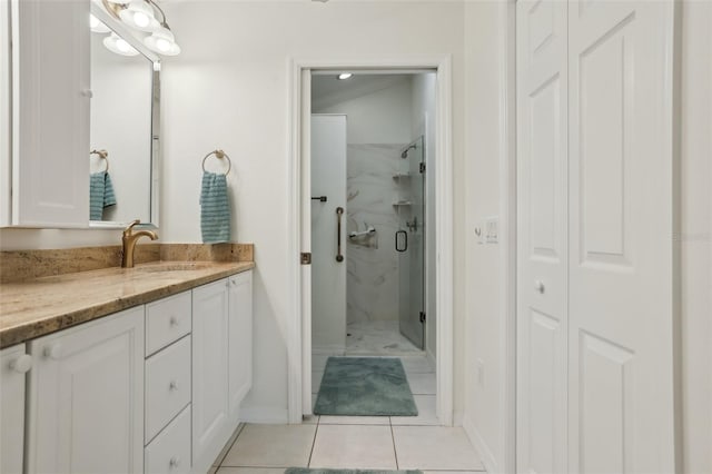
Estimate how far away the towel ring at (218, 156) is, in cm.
210.7
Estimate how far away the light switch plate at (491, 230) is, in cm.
161.4
